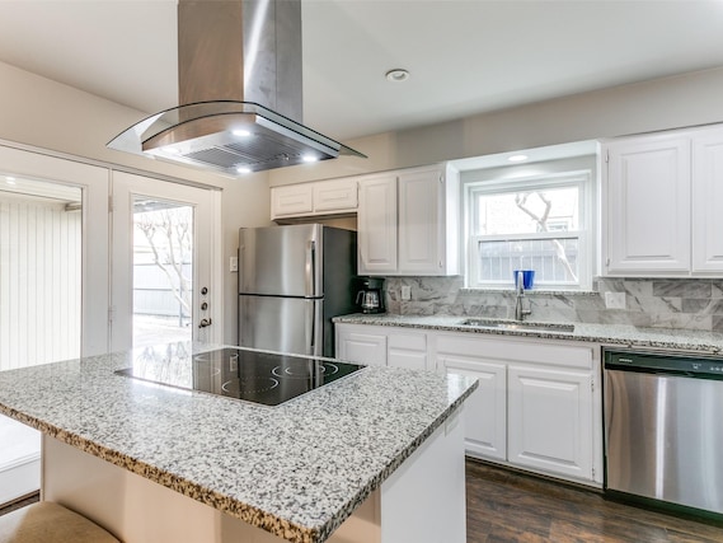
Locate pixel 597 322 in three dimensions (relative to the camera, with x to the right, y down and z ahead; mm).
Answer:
(1647, 355, 2760)

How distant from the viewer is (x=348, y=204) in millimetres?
3443

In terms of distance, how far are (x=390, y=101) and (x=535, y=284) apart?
1.76 metres

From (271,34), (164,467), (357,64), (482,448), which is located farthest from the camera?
(482,448)

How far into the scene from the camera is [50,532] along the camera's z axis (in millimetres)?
1083

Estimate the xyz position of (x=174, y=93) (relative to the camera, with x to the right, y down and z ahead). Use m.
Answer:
(-1.20, -1.15, 2.54)

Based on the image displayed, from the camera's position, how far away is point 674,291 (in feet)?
8.34

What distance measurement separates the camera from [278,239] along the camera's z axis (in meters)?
3.21

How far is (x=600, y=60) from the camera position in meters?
2.15

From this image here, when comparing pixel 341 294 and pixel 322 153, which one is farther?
pixel 341 294

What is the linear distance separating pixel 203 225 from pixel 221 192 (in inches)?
12.9

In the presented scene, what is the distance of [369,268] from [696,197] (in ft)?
7.19

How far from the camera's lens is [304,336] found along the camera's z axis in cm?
304

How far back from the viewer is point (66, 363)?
167cm

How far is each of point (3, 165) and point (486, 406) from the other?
315 centimetres

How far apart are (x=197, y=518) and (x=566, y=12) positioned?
92.6 inches

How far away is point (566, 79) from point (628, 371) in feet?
5.63

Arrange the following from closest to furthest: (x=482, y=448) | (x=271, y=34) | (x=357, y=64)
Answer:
1. (x=271, y=34)
2. (x=357, y=64)
3. (x=482, y=448)

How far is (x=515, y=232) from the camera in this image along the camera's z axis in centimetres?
321

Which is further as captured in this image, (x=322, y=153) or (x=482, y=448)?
(x=482, y=448)

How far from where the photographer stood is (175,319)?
120 inches

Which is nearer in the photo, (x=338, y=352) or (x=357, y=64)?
(x=357, y=64)

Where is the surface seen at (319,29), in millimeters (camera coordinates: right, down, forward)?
(-200, -1143, 1871)
